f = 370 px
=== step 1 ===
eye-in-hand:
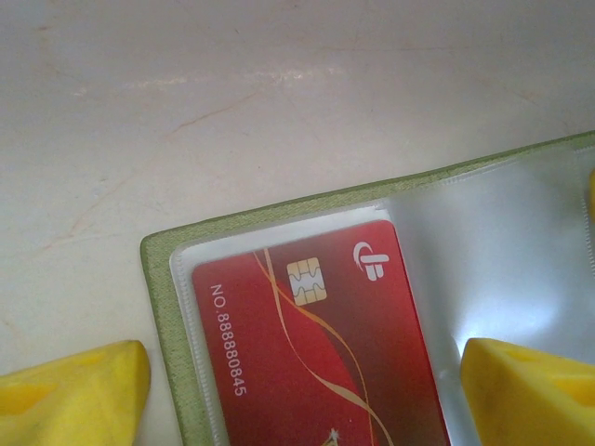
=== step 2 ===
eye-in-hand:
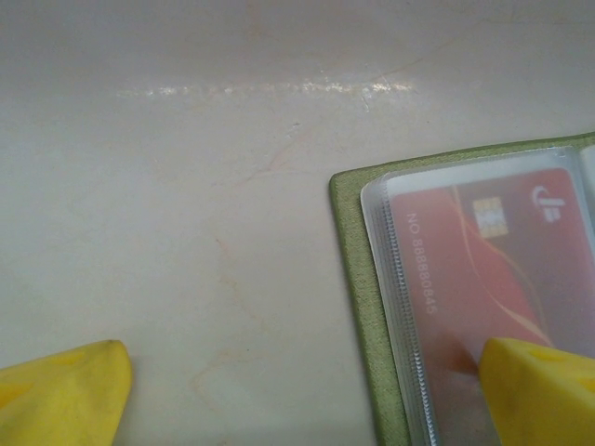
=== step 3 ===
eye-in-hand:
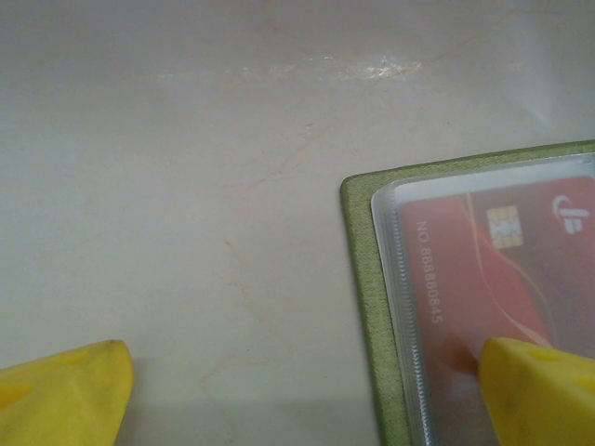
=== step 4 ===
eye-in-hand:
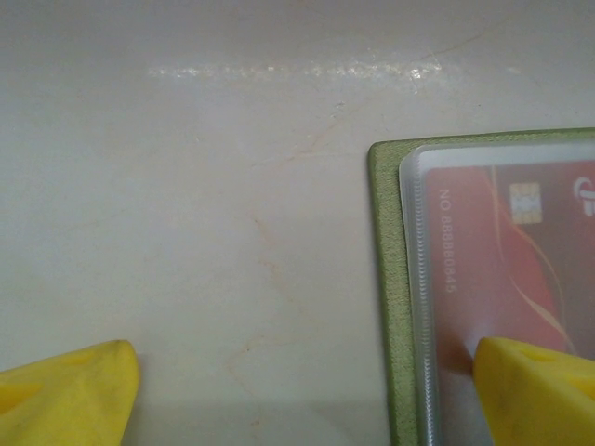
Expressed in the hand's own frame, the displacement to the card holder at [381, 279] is 0.9 in to the right, 0.5 in up and 0.7 in forward.
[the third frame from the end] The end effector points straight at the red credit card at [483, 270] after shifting 1.9 in to the right and 0.7 in up.
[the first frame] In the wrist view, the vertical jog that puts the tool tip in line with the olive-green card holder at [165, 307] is 0.4 in up.
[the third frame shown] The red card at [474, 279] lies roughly 2.0 in from the fingertips.
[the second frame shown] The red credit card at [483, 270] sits 3.9 in from the camera.
